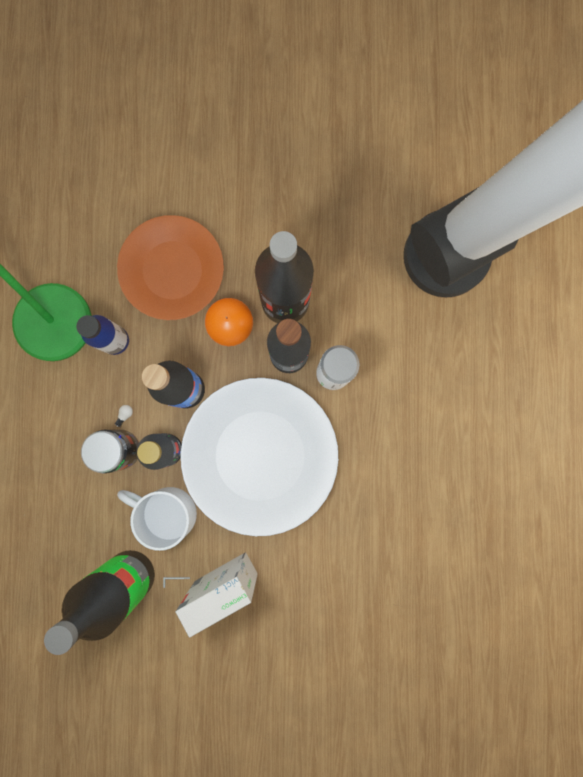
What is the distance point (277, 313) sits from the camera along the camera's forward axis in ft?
2.96

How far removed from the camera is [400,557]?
0.97 m

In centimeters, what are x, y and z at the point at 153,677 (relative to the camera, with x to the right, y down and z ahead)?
(-20.9, 43.9, 95.7)

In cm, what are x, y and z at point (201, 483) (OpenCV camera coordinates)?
(-13.7, 14.5, 96.3)

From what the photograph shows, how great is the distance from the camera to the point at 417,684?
3.142 feet

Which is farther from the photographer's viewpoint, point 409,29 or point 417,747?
point 409,29

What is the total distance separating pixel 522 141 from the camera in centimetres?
101.6

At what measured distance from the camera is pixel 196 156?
101.2 centimetres

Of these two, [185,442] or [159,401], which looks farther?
[185,442]

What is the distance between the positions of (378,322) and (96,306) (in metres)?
0.45

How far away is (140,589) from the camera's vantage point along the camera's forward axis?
87.6 centimetres

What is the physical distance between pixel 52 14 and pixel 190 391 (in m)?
0.68

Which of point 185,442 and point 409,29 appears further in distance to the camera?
point 409,29

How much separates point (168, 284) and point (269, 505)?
38.0cm

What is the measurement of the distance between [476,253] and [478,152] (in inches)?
11.04

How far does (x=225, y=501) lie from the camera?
0.97 metres

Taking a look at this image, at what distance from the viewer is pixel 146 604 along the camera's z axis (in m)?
0.96
